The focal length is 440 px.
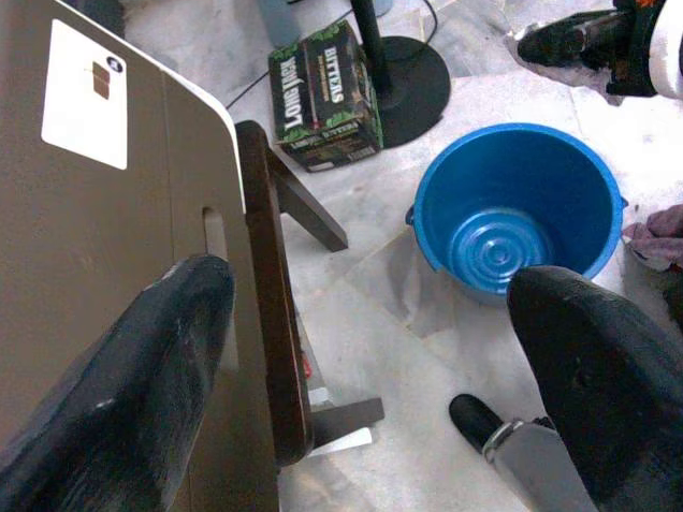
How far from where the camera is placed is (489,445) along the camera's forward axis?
46.2cm

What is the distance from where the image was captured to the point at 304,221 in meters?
0.73

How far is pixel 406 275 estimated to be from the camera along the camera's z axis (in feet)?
2.75

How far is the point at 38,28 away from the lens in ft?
0.87

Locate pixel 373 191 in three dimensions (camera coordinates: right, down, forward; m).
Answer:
(0.064, -0.133, 0.904)

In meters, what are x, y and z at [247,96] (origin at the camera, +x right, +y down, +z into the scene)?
(-0.229, -0.387, 1.054)

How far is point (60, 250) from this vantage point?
23.0 cm

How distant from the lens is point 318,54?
0.85 metres

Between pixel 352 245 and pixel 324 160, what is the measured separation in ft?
0.61

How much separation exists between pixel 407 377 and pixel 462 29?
75.4 centimetres

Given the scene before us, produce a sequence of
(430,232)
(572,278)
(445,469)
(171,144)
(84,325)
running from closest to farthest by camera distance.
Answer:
(572,278) < (84,325) < (171,144) < (430,232) < (445,469)

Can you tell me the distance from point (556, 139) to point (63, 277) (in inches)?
23.65

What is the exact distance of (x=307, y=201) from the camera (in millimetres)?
695

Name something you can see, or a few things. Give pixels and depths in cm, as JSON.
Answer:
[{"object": "bucket", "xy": [513, 213], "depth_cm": 80.2}]

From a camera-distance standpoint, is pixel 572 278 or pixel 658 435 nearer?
pixel 658 435

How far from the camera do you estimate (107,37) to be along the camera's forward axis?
1.002 ft

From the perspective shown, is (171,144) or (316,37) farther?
(316,37)

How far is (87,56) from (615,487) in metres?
0.35
